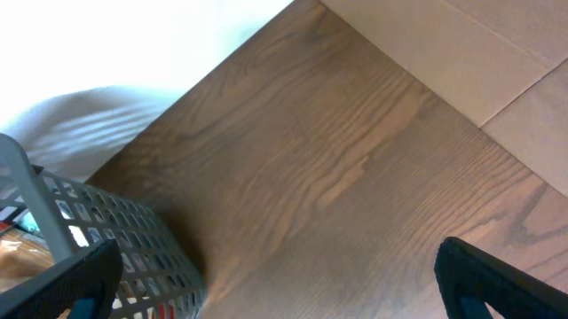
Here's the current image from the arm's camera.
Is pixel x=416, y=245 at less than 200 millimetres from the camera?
no
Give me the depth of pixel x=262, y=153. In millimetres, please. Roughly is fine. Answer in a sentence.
That's 517 millimetres.
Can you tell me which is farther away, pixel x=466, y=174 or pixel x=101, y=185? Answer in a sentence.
The farther one is pixel x=101, y=185.
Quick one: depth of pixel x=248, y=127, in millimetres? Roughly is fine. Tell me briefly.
Roughly 536 millimetres from the viewpoint.
